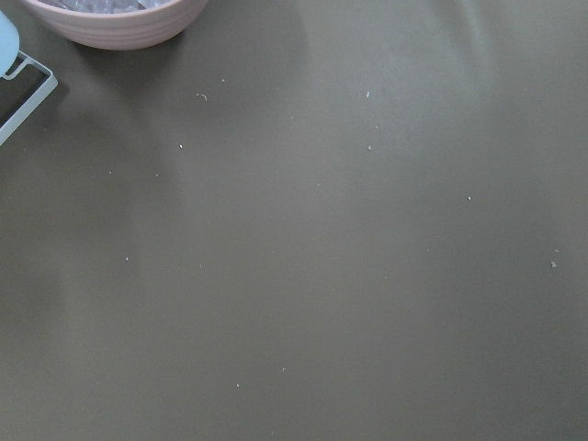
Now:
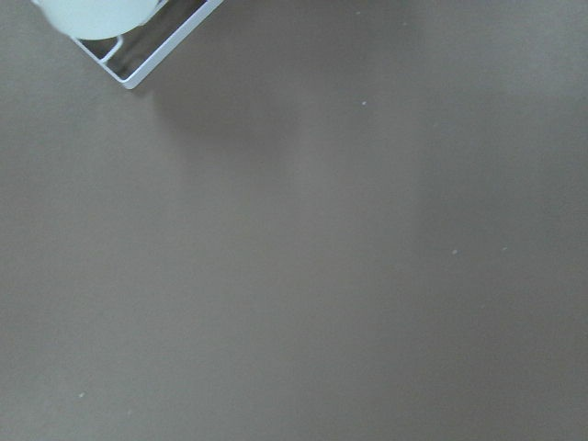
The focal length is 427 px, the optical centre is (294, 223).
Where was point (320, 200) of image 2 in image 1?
[113, 358]
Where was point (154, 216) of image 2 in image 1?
out of view
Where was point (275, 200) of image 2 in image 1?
[65, 370]
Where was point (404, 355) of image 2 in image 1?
out of view
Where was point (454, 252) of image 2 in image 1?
[255, 376]
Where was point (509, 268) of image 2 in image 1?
[309, 378]
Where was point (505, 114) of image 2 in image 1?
[280, 234]
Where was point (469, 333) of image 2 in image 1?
out of view
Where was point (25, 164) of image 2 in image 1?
out of view
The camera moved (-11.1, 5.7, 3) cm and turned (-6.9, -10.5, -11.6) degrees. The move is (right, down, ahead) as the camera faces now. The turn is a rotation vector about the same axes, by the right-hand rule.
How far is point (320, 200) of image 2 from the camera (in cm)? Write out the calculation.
Match in image 1: (113, 358)
Lens distortion: small
Corrected for the turn = (113, 358) rotated by (6.9, 10.5, 11.6) degrees = (186, 269)
Disparity in x = 186 - 320 = -134 px
Pixels from centre = 186 - 294 = -108 px
Depth = (focal length × move right - pixels from centre × move ahead) / disparity = (427 × (-11.1) - (-108) × 3) / (-134) = (-4739.7 - (-324)) / (-134) = -4415.7 / (-134) = 33.0 cm
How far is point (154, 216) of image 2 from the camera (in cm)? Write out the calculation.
Match in image 1: out of view, so can't triangulate
Estimated depth ≈ 32.5 cm
